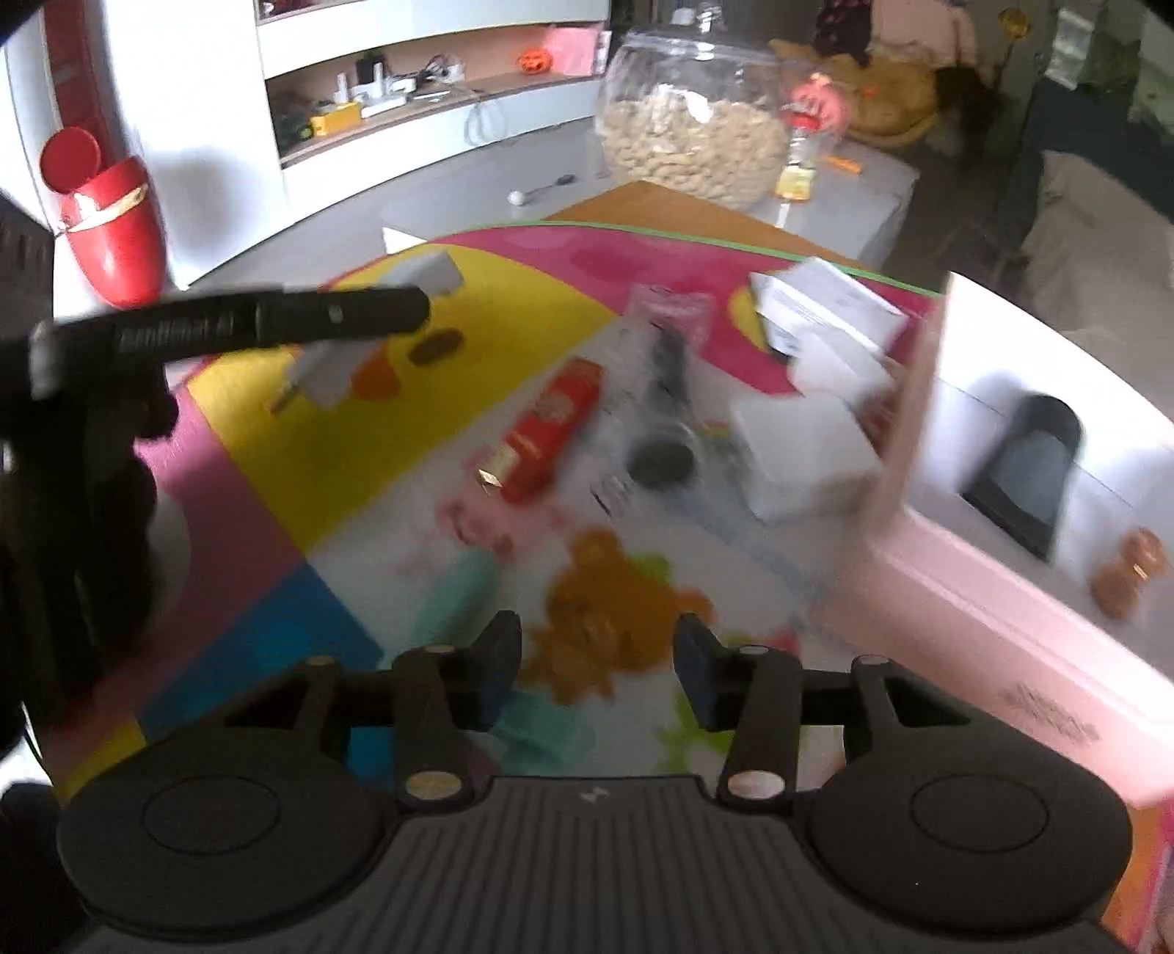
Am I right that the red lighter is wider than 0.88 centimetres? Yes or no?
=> yes
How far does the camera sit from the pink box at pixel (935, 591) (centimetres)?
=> The camera depth at the pink box at pixel (935, 591) is 13.1 centimetres.
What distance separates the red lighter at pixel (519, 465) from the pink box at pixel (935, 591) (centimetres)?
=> The red lighter at pixel (519, 465) and the pink box at pixel (935, 591) sit about 15.3 centimetres from each other.
